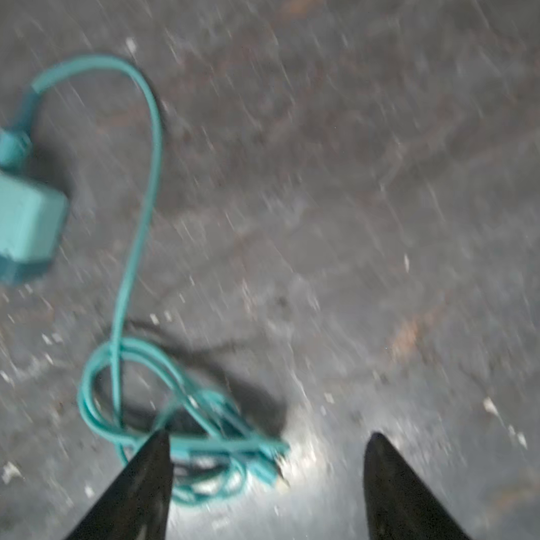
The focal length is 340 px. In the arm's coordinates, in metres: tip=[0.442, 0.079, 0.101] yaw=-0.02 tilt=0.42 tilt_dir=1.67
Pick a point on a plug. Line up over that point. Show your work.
Plug: at (4, 222)
Spot straight below the gripper: (274, 343)
Gap right in the image ≈ -0.123 m
Gap up in the image ≈ 0.060 m
Image right, in the arm's axes = (cos(yaw), sin(yaw)) = (cos(-0.02), sin(-0.02)) = (1.000, -0.020)
Image up, in the arm's axes = (-sin(yaw), cos(yaw)) = (0.020, 1.000)
Move = gap right × image right + gap up × image up = -0.123 × (1.000, -0.020) + 0.060 × (0.020, 1.000) = (-0.122, 0.062) m
Target = tip + move = (0.442, 0.079) + (-0.122, 0.062) = (0.320, 0.141) m
Length of the move = √((-0.122)² + 0.062²) = 0.137 m
Lined up before the move (within 0.02 m)? 0.137 ≥ 0.02, so no
